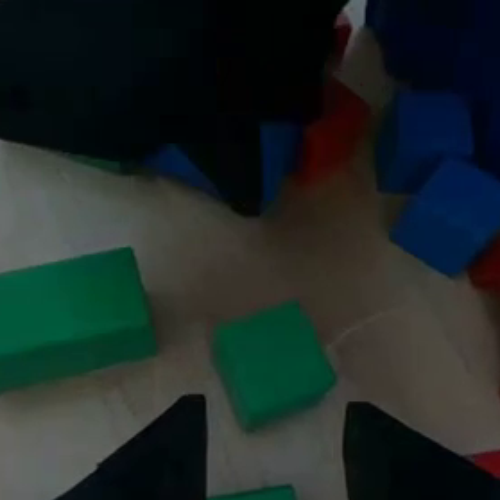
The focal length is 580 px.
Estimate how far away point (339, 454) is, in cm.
20.4
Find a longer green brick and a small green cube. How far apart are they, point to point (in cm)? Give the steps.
Longer green brick: at (54, 318), depth ≈ 18.6 cm
Small green cube: at (269, 364), depth ≈ 19.0 cm
Offset across the image ≈ 7.1 cm
Depth offset = 19.0 − 18.6 = 0.4 cm
Total distance = √(offset across the image² + depth offset²) = √(7.1² + 0.4²) = 7.1 cm
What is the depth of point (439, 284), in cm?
23.5
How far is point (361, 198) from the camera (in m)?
0.250
